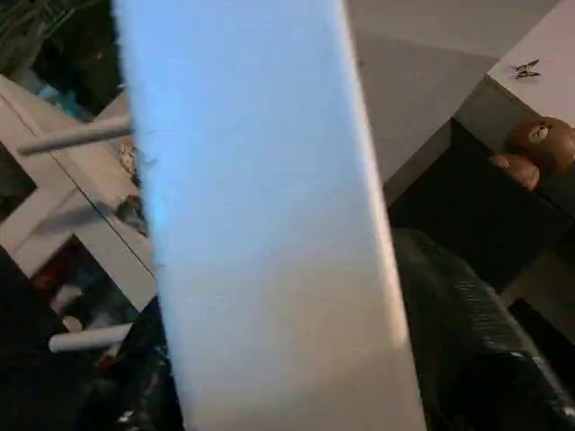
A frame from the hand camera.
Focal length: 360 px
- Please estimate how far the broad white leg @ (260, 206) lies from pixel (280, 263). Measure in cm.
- 1.0 cm
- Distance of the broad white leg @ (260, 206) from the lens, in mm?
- 62 mm
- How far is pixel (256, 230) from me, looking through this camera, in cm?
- 6.2 cm
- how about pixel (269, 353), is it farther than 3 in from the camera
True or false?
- False
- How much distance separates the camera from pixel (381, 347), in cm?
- 6.2 cm
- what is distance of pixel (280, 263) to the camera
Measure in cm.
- 6.2 cm
